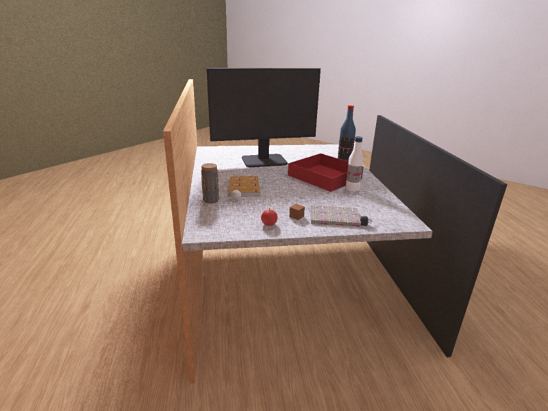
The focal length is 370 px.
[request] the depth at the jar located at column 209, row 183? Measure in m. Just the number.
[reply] 1.41
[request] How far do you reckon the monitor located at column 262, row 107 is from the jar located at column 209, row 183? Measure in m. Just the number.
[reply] 0.59
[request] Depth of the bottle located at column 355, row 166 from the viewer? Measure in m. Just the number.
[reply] 1.55
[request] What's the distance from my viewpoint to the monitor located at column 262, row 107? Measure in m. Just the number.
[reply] 1.80
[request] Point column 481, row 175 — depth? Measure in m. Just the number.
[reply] 1.34
